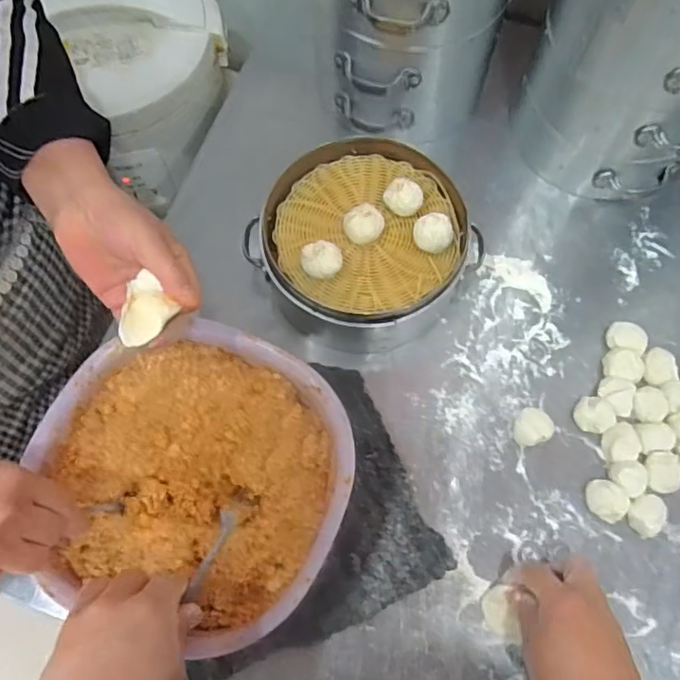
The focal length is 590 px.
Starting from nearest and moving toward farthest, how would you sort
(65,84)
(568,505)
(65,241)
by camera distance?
(65,241)
(65,84)
(568,505)

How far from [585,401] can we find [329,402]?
0.819ft

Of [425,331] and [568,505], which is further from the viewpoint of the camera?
[425,331]

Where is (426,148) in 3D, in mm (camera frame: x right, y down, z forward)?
(104, -229, 724)

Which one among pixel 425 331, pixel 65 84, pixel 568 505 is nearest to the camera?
pixel 65 84

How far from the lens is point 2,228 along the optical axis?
0.505 m

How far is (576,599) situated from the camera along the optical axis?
421 millimetres

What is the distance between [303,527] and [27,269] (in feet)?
1.132

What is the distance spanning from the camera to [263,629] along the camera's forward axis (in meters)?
0.403

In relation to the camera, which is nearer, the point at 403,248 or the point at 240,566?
the point at 240,566

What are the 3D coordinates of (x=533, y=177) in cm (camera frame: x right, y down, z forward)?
(22.8, -19.0, 70.7)

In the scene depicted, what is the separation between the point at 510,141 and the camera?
0.699 m

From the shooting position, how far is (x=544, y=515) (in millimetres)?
523

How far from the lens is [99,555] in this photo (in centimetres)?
43.1

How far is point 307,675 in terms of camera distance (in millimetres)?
468

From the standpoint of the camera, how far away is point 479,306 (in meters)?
0.600

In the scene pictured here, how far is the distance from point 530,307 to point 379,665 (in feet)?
1.183

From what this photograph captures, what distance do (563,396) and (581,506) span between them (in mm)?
102

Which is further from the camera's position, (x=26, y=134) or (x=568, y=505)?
(x=568, y=505)

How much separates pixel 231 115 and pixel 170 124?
0.274 feet

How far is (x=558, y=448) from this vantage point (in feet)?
1.793

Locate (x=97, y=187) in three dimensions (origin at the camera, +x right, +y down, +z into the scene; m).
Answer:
(-0.168, -0.106, 0.416)

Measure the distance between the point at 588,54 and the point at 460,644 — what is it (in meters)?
0.518
